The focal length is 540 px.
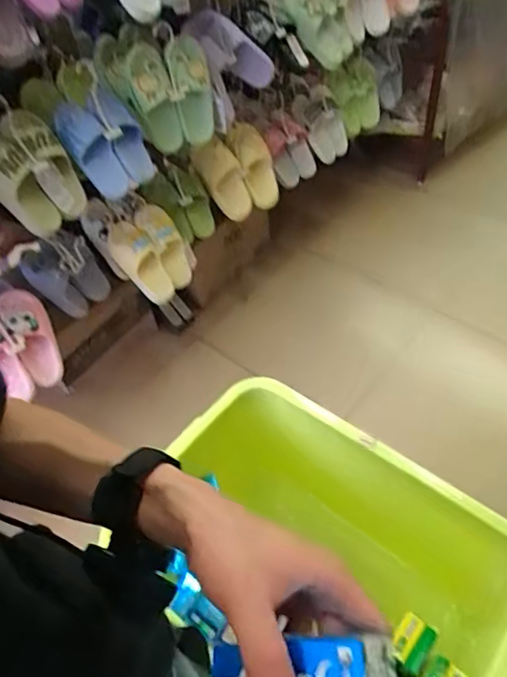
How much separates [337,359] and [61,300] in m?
1.154

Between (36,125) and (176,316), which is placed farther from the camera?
(176,316)

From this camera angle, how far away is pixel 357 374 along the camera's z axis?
213.4 cm

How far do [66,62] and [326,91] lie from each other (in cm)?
86.6

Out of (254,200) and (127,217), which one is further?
(254,200)

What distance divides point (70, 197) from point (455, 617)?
1.094 metres

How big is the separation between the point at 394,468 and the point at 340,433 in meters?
0.090

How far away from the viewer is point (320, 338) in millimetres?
2144

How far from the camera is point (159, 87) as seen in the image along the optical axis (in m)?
1.221

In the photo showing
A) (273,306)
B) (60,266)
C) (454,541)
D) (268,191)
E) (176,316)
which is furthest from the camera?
(273,306)

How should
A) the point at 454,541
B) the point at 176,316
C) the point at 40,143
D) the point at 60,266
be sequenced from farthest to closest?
1. the point at 176,316
2. the point at 60,266
3. the point at 40,143
4. the point at 454,541

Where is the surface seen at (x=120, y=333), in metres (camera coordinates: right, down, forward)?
(-0.431, -0.017, 1.746)

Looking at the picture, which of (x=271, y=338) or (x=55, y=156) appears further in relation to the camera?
(x=271, y=338)

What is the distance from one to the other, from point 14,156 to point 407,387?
156.0cm

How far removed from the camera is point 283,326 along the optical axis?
2.083 m

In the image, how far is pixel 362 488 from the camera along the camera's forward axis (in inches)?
32.53

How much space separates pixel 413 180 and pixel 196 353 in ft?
3.634

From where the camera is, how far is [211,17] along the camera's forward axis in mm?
1269

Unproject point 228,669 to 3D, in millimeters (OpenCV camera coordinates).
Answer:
(-12, 157, 255)

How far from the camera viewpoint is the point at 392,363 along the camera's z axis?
210.1cm

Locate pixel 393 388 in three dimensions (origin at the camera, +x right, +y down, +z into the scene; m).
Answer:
(0.542, 0.193, 2.078)

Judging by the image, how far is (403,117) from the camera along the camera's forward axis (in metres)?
2.064

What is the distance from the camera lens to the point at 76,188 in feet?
3.921
